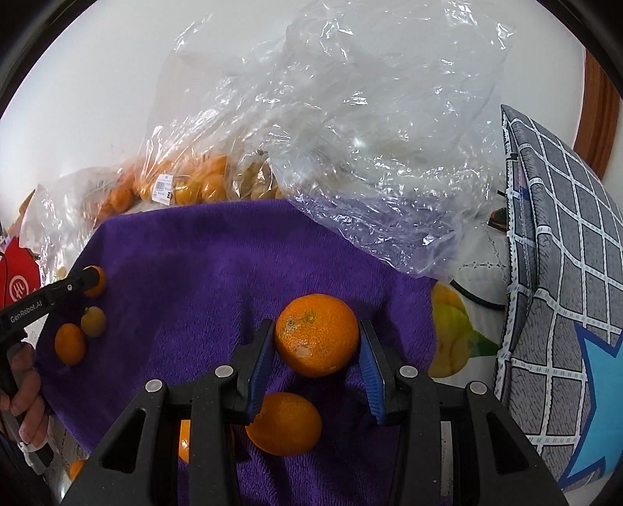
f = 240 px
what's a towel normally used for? It's used for drying or wiping things.
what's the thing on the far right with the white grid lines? grey checked cloth with a blue star
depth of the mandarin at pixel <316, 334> Approx. 10.0 cm.
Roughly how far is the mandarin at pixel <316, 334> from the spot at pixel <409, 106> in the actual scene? Approx. 14.8 cm.
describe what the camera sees A black two-finger gripper is at an orange fruit above a purple towel, with more small fruit, clear plastic bags, a second black tool held by a hand at left, and a grey checked cloth at right.
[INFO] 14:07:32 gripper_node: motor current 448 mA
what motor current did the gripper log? It logged a motor current of 448 mA.
